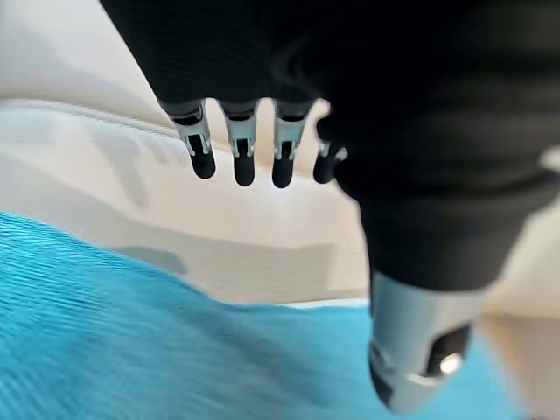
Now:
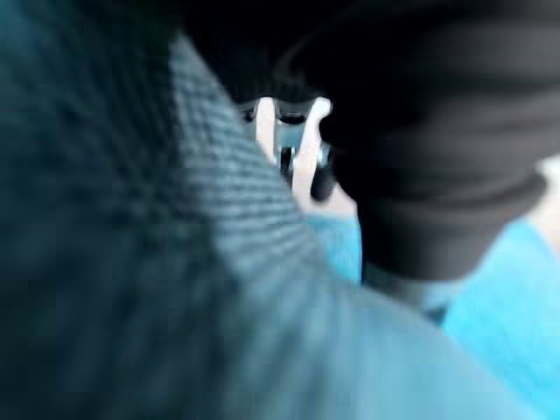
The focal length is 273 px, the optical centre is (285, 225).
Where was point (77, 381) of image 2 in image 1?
out of view
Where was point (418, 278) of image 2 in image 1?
on the gripper
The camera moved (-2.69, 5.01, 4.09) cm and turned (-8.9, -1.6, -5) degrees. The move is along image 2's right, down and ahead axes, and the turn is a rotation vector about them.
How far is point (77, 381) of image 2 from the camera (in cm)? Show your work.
Match in image 1: out of view, so can't triangulate
Depth: about 4.0 cm
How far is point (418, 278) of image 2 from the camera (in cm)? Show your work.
Match in image 1: it moves with the camera, so can't triangulate
Depth: about 6.0 cm
